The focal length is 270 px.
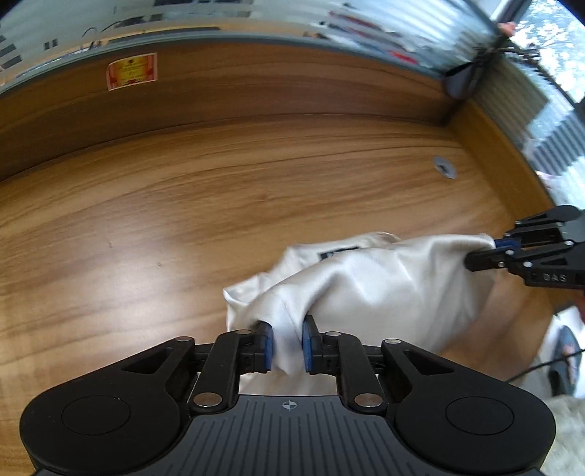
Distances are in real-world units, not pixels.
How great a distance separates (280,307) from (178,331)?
0.396 feet

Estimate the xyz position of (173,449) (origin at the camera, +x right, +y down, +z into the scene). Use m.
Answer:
(-0.025, 0.043, 0.040)

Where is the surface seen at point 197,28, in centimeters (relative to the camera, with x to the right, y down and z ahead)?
(-10.9, -25.1, 22.3)

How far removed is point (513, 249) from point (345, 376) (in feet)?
0.752

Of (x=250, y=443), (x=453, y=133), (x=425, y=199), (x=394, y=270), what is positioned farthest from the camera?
(x=453, y=133)

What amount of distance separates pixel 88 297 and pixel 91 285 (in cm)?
1.2

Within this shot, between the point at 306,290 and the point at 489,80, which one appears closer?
the point at 306,290

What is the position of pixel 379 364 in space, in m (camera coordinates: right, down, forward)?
(0.032, 0.043, 0.087)

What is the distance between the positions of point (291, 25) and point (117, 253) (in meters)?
0.334

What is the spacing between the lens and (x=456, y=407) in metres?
0.050

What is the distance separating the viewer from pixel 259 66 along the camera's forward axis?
0.290m

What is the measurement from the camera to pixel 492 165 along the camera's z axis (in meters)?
0.537

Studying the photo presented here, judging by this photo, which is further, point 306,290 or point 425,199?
point 425,199

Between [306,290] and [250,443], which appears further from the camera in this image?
[306,290]

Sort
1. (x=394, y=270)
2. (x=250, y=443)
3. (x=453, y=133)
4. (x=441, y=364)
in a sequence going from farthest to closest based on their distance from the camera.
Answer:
(x=453, y=133), (x=394, y=270), (x=441, y=364), (x=250, y=443)

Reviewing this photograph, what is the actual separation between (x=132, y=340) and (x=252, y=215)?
17.7 cm

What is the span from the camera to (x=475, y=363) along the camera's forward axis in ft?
0.916

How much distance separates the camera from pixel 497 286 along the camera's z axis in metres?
0.363

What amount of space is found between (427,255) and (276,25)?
0.313m

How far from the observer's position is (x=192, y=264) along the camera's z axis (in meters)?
0.244

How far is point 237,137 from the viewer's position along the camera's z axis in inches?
13.58

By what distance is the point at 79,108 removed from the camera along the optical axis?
221 millimetres

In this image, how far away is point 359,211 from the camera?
340mm
